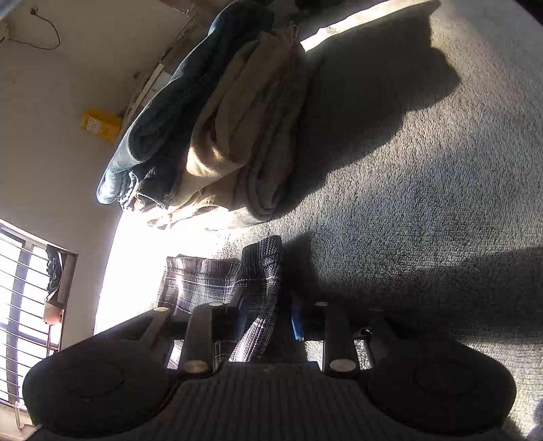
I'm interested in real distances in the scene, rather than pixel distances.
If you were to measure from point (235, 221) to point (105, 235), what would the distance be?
1.46 meters

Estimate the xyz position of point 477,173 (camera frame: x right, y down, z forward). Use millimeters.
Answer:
(106, -30, 94)

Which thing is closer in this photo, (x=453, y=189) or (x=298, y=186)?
(x=453, y=189)

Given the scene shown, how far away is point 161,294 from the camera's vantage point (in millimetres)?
290

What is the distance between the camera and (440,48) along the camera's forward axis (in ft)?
0.42

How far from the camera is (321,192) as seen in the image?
168 millimetres

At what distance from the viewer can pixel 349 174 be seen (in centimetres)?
15.7

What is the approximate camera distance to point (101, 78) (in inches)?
48.68

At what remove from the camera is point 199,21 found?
0.89m

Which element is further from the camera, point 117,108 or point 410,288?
point 117,108

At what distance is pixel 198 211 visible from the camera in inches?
8.67

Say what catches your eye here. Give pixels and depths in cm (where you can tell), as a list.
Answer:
- plaid shirt (261, 288)
- grey bed cover (424, 203): 11.3 cm

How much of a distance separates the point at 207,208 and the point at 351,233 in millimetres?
122

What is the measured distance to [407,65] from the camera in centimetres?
14.9

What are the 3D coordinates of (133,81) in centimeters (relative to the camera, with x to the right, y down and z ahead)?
(-89.3, -98.9, 126.6)

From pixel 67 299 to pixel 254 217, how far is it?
1.61m

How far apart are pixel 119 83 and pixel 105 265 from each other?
1.23 meters

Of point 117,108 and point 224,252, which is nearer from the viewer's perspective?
point 224,252
